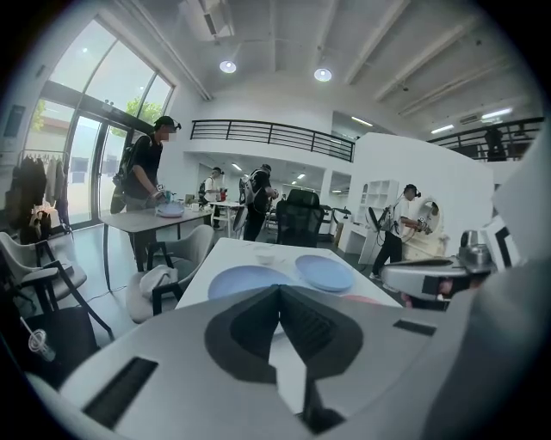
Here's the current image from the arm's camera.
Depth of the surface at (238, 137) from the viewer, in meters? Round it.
4.1

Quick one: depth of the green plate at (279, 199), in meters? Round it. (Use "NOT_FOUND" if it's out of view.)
NOT_FOUND

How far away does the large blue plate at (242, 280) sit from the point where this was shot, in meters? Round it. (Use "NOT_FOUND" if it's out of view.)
0.4

